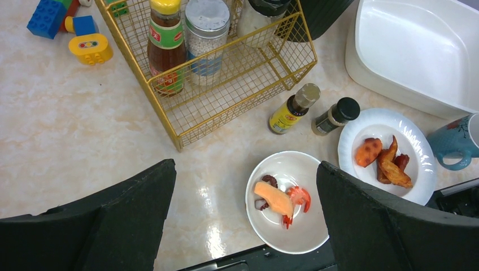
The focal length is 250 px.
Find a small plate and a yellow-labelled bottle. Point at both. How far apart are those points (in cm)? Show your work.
Small plate: at (379, 123), depth ≈ 48.9 cm
Yellow-labelled bottle: at (293, 109), depth ≈ 37.4 cm
Difference across the image ≈ 19.9 cm
Depth difference = 48.9 - 37.4 = 11.5 cm
Distance = sqrt(difference across the image^2 + depth difference^2) = sqrt(19.9^2 + 11.5^2) = 23.0 cm
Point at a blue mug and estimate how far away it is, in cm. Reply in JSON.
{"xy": [453, 140], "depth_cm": 46.6}
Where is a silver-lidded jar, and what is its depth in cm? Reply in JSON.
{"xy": [207, 12], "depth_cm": 29.9}
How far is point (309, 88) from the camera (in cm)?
34.0
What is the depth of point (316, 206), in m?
0.428
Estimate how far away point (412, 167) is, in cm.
48.4
